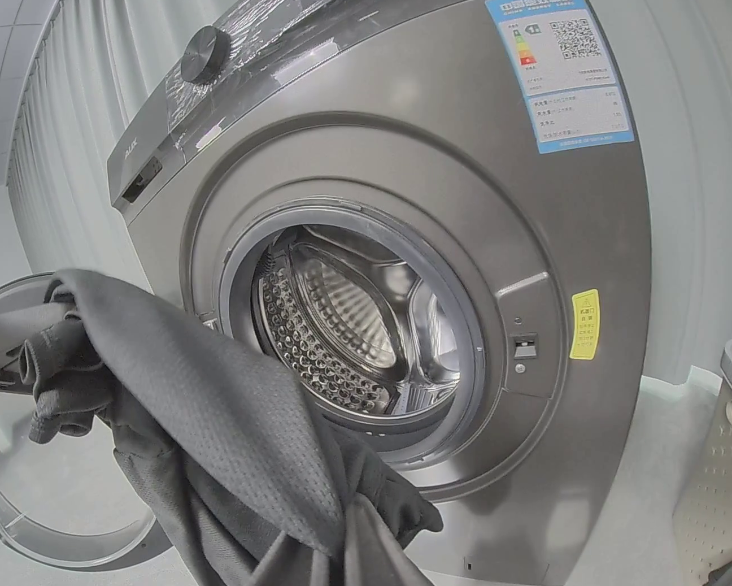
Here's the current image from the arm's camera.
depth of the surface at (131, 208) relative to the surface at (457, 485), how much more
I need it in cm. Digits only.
6.4
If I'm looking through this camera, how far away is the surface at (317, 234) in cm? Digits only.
59.0
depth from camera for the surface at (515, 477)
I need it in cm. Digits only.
25.4
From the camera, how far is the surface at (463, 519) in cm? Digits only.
30.2
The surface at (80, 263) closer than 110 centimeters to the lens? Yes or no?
no
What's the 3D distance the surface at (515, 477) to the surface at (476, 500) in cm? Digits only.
6.6
